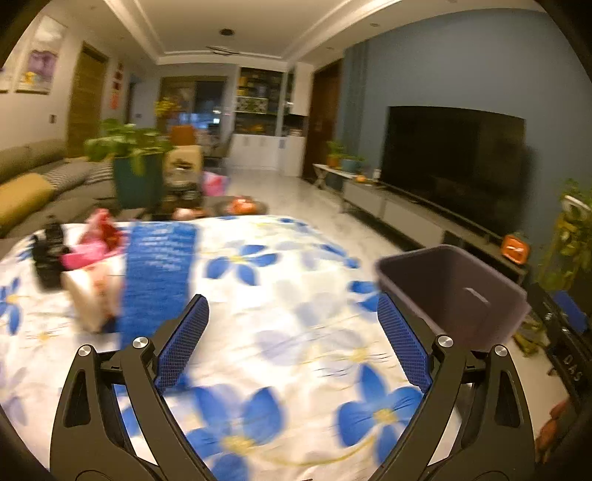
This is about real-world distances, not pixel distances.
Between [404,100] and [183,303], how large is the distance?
2539 millimetres

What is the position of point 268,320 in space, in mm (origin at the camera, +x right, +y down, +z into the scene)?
(-25, 81, 207)

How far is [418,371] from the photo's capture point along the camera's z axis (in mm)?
63

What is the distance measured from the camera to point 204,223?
444mm

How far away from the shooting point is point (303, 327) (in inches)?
7.95

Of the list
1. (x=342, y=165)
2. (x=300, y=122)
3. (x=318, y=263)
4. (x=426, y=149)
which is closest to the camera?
(x=318, y=263)

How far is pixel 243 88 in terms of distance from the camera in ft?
13.131

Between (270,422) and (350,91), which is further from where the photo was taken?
(350,91)

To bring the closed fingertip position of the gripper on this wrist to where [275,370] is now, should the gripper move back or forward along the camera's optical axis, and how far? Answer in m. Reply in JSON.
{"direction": "forward", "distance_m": 0.031}

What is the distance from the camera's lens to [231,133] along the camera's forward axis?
347.8cm

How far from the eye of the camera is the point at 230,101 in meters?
4.061

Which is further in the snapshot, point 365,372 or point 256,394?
point 365,372

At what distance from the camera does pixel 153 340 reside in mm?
69

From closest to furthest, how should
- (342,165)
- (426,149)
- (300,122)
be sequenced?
(426,149) → (342,165) → (300,122)

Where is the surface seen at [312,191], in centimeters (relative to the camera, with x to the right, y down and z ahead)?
(27.0, -66.3, 330.9)

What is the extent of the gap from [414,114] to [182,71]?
456.1 centimetres

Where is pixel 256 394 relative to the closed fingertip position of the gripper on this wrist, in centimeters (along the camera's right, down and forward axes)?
(-2.9, 8.7, 1.1)

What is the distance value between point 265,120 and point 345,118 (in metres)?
2.191

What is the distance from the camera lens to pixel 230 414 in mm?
125

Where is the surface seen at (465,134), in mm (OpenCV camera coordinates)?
(1256, -745, 1173)

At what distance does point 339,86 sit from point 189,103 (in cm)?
307.2

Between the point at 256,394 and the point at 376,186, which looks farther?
the point at 376,186

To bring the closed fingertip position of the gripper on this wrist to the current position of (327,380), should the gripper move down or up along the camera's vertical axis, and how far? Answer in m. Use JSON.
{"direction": "down", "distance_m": 0.081}

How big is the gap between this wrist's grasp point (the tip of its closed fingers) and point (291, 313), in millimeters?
97

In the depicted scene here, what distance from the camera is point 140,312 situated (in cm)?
14.9

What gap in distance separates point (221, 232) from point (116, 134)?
0.415 metres

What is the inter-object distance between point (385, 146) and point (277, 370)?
2321 mm
